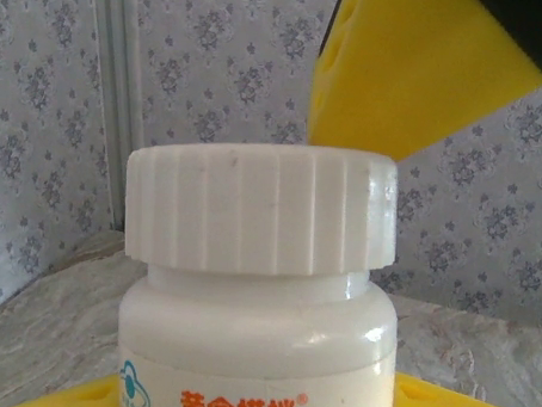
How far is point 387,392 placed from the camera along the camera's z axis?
0.066m

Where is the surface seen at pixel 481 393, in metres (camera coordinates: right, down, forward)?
(0.213, 0.192, 0.474)

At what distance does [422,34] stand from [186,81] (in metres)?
0.574

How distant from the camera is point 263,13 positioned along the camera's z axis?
591 mm

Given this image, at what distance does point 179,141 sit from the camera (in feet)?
2.269

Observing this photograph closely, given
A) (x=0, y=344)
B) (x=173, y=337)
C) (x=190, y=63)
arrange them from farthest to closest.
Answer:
(x=190, y=63) > (x=0, y=344) > (x=173, y=337)

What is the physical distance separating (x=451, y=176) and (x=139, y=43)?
0.454 m

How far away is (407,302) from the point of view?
0.601 metres

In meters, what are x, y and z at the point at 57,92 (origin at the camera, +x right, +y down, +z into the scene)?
(-0.264, -0.137, 0.569)

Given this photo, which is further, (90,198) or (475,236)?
(90,198)

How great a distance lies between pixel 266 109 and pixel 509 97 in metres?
0.530

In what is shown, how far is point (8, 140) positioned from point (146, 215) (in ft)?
1.725

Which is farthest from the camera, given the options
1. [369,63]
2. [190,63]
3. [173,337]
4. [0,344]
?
[190,63]

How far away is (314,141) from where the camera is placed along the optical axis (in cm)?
10.8

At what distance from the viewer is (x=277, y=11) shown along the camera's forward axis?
23.04 inches

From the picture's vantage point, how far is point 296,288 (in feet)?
0.191

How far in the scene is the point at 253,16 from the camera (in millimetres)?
594

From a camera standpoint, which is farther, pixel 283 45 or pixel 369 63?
pixel 283 45

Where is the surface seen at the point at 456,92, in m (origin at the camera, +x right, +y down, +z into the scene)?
(0.045, -0.027, 0.117)

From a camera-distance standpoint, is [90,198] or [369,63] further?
[90,198]

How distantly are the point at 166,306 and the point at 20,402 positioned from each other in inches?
17.50

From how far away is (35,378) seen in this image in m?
0.434

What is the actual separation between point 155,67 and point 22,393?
1.458 feet
